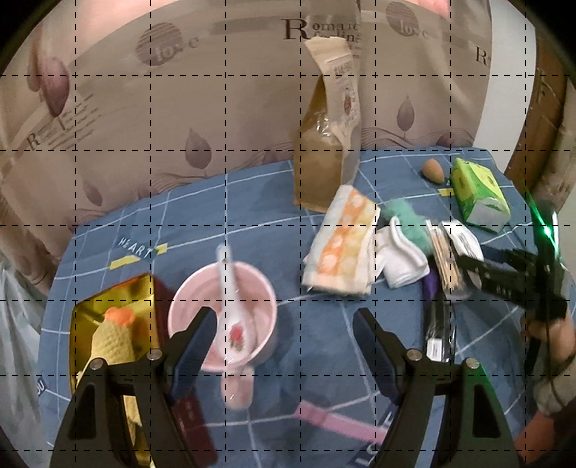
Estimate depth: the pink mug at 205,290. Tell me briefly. Maybe 7.8 in.
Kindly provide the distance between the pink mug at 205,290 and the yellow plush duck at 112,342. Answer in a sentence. The distance is about 5.4 in.
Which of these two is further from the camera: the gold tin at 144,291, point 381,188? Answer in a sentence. I think point 381,188.
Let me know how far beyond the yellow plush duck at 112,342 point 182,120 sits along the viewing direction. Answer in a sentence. I'd say 5.2 in.
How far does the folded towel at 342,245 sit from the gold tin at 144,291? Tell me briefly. Best guess: 10.1 in.
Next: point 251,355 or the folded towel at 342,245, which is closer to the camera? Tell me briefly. Looks like point 251,355.
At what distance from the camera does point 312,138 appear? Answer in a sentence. That's 9.3 in.
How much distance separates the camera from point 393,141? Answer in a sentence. It's 16.4 in away.
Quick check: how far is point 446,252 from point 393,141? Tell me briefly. Around 12.6 in.
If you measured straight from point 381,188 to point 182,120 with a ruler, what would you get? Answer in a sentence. My estimate is 14.3 in.
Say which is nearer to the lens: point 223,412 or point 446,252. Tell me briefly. Going with point 223,412.
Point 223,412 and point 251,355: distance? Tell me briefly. Straight line: 4.1 in.
